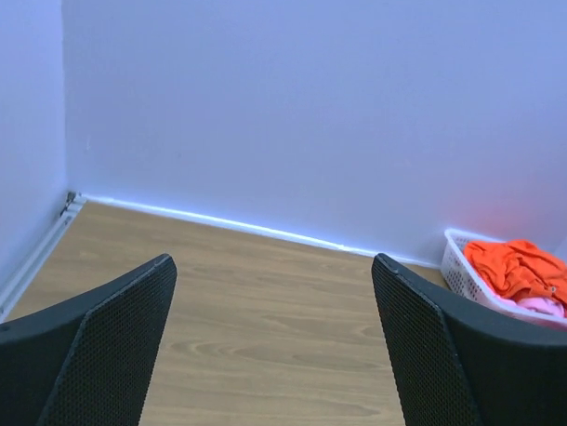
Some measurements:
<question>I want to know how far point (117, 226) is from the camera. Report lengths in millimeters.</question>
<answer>Estimated at 701 mm.</answer>
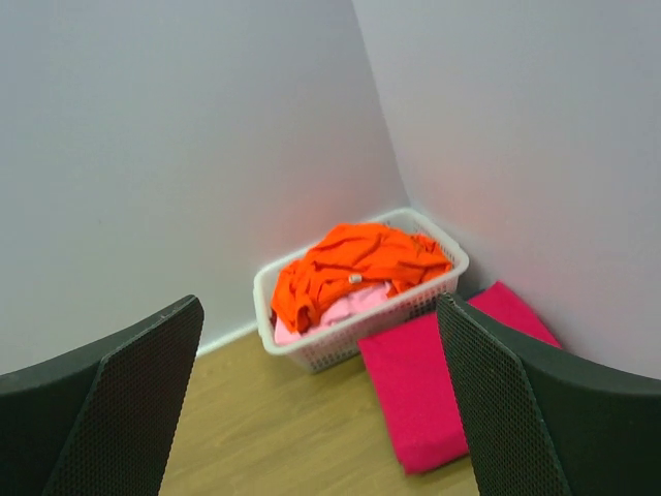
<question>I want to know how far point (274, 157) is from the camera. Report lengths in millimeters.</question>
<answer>Estimated at 735 mm.</answer>
